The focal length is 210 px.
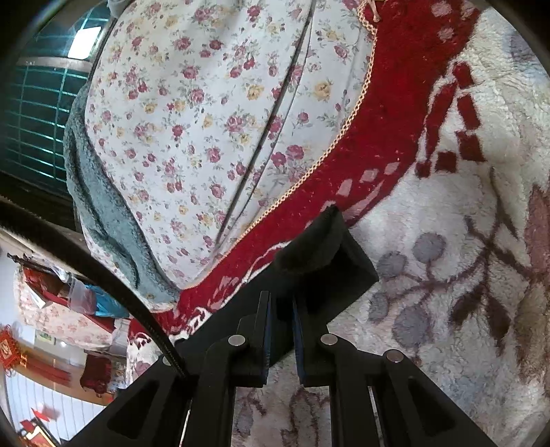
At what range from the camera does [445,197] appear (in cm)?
12.7

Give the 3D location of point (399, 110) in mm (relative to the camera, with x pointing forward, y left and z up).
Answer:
(175, -130, 123)

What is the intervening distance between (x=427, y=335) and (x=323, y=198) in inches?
7.51

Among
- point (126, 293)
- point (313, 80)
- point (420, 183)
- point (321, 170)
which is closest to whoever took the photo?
point (126, 293)

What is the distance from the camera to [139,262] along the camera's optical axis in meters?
0.536

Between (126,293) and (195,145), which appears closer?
(126,293)

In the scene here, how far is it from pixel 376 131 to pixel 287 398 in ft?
0.952

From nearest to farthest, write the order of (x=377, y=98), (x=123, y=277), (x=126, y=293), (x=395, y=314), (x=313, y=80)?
(x=126, y=293) → (x=395, y=314) → (x=377, y=98) → (x=313, y=80) → (x=123, y=277)

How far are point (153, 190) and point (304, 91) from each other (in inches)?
14.57

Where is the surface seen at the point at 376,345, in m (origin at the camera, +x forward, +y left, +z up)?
(0.115, -0.069, -0.081)

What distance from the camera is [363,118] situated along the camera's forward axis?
224 millimetres

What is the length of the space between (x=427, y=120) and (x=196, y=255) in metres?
0.483

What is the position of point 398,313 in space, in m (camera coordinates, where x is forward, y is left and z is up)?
(0.116, -0.083, -0.058)

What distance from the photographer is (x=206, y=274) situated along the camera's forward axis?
1.608ft

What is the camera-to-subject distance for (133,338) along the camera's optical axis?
2.220ft

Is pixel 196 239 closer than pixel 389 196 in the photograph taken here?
No

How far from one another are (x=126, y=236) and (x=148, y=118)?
1.168 feet

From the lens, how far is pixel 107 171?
1.346 feet

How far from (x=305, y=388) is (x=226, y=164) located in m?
0.316

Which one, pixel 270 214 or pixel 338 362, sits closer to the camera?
pixel 338 362

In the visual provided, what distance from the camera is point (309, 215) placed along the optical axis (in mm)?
257

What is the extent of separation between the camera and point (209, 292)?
412 millimetres

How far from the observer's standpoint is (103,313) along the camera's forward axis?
861mm
